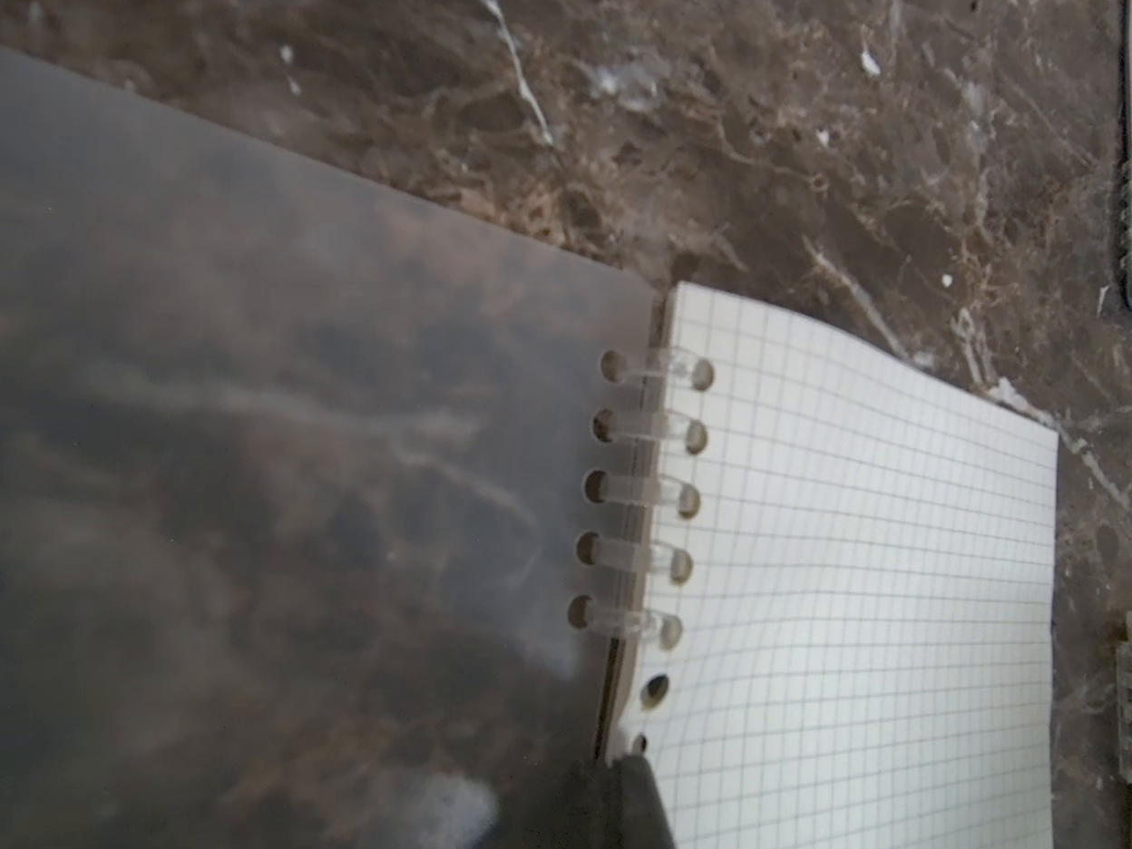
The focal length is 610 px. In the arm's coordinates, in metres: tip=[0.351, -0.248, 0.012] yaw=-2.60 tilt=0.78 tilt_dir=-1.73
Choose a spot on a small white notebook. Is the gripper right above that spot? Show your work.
Small white notebook: pixel (848, 726)
Spot straight below the gripper: (586, 777)
Gap right in the image ≈ 0.060 m
Gap up in the image ≈ -0.001 m
Image right, in the arm's axes = (cos(yaw), sin(yaw)) = (cos(-2.60), sin(-2.60)) = (-0.857, -0.516)
Image up, in the arm's axes = (-sin(yaw), cos(yaw)) = (0.516, -0.857)
Move = gap right × image right + gap up × image up = 0.060 × (-0.857, -0.516) + (-0.001) × (0.516, -0.857) = (-0.052, -0.030) m
New position = tip + move = (0.351, -0.248) + (-0.052, -0.030) = (0.299, -0.278) m
Distance to move = √((-0.052)² + (-0.030)²) = 0.060 m
Lined up (within 0.02 m)? 0.060 ≥ 0.02, so no
